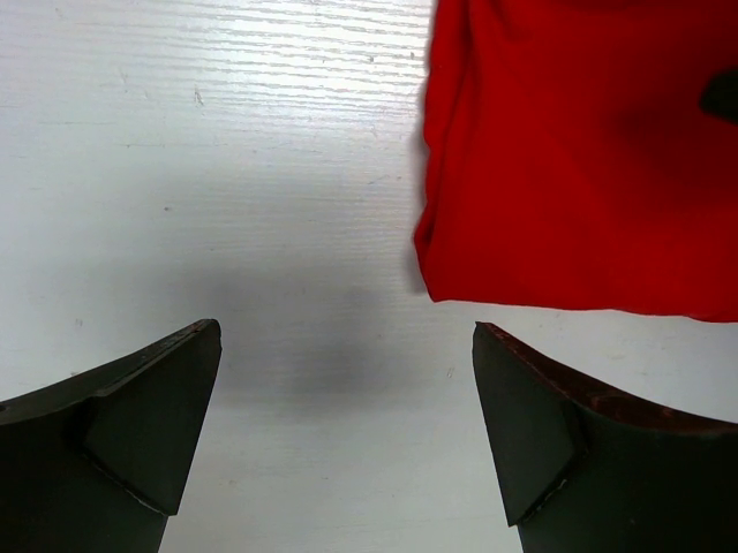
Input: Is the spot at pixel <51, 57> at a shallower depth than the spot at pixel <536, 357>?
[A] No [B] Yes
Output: A
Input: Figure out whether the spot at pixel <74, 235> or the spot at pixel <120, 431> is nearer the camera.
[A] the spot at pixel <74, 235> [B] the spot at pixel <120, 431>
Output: B
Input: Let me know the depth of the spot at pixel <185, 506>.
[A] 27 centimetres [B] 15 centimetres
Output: A
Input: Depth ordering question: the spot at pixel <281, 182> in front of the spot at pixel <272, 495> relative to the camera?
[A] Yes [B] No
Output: A
